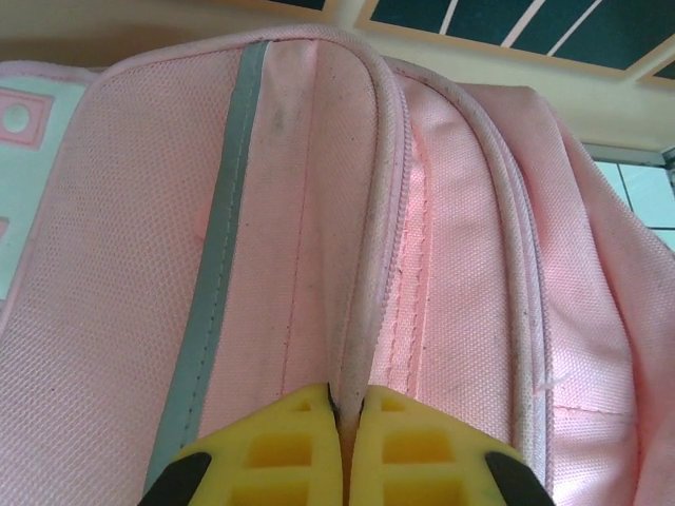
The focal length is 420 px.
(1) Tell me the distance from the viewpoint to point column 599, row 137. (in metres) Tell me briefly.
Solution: Approximately 0.583 m.
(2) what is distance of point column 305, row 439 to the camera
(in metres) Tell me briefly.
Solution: It's about 0.070 m away.
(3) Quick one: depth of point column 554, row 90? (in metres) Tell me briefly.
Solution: It's roughly 0.468 m from the lens.
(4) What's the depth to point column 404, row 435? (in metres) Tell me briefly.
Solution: Depth: 0.071 m.
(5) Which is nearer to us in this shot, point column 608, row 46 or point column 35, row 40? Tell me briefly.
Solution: Point column 35, row 40 is closer to the camera.
